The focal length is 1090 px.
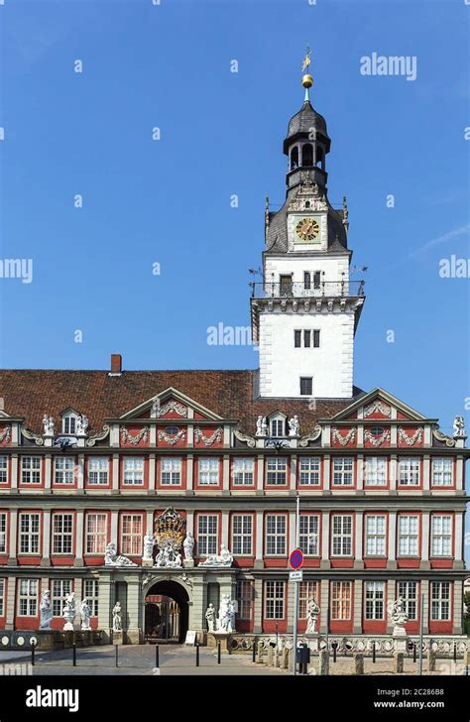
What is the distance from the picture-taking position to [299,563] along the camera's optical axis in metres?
33.5

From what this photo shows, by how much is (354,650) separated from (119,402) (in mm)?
20365

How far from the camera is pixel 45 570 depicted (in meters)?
59.4

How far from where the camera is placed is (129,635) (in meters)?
56.2

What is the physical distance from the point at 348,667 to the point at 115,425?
2539 cm

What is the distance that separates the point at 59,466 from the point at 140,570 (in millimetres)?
7707

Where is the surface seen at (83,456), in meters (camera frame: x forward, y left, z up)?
(60.62, 8.41, -5.32)

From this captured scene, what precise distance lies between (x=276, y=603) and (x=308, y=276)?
62.8 ft

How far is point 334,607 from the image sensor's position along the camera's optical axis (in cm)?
5872

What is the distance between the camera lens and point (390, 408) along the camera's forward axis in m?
60.0

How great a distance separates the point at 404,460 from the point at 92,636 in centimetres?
1921

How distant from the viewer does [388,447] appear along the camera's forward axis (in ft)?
196

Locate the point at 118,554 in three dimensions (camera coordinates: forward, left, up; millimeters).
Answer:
(59125, 6322, -10519)

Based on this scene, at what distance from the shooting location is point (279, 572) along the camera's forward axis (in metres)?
58.9

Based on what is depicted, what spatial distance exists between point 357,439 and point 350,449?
700mm

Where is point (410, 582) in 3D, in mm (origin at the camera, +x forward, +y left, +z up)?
(58625, -9417, -11924)

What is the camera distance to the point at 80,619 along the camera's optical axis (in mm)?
57750

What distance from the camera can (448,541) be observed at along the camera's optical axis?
5897 cm
